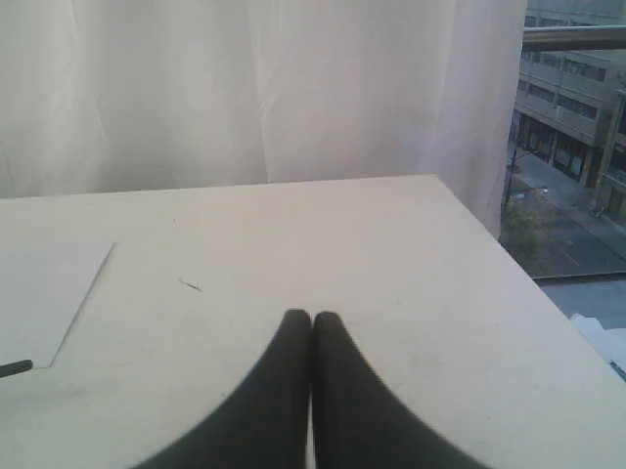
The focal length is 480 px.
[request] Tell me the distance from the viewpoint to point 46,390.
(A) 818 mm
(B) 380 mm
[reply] (B)
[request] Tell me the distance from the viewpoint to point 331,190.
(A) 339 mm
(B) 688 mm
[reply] (B)
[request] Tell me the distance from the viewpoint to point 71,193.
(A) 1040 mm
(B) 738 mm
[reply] (B)
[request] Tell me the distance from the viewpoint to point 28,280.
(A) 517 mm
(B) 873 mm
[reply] (A)
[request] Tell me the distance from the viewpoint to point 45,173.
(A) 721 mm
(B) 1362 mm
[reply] (A)
